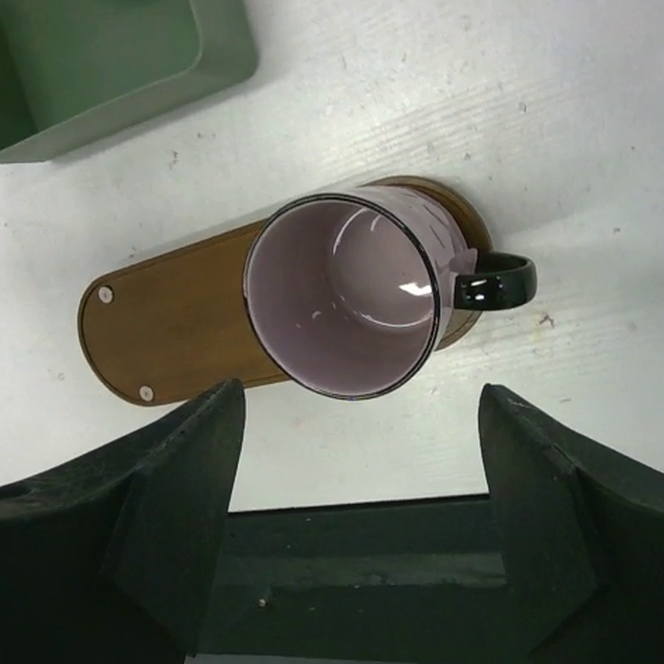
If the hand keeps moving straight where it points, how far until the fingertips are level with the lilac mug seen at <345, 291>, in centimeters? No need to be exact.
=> Approx. 13 cm
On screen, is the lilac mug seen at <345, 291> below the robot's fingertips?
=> No
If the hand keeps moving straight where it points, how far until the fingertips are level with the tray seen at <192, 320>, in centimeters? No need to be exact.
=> Approx. 16 cm
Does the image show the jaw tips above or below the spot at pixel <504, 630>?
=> Above
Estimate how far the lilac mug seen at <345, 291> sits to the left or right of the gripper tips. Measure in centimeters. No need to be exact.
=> 1 cm left
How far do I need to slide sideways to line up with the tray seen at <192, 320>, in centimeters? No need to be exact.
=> 12 cm left
